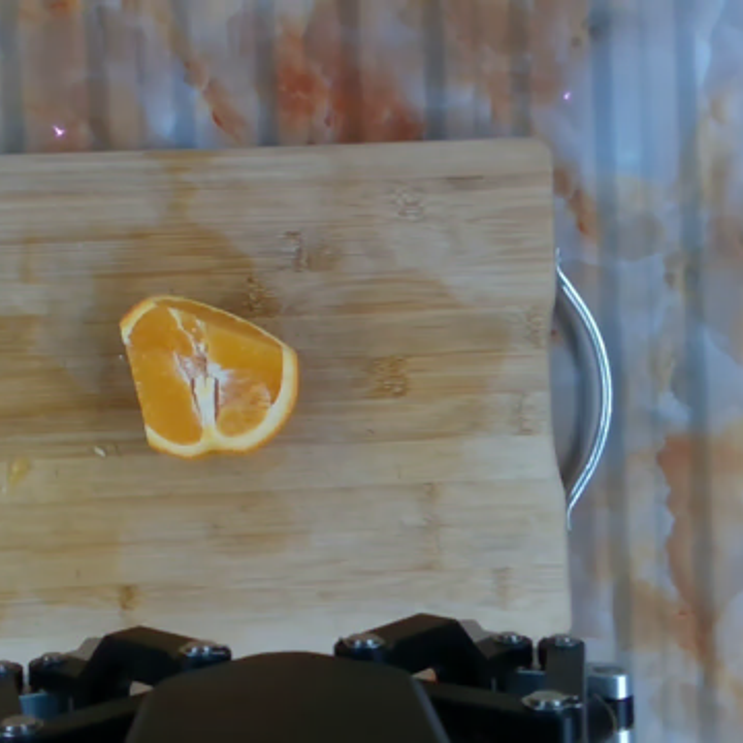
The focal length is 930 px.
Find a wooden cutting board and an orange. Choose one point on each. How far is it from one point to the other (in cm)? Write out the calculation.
Wooden cutting board: pixel (31, 535), depth ~ 42.1 cm
Orange: pixel (211, 364), depth ~ 38.6 cm
Gap across the image ~ 11.4 cm
Depth gap = 42.1 - 38.6 = 3.5 cm
Straight-line distance = sqrt(gap across the image**2 + depth gap**2) = sqrt(11.4**2 + 3.5**2) = 11.9 cm
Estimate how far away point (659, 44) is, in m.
0.442
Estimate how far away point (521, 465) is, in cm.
42.7
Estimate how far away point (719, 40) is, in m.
0.442
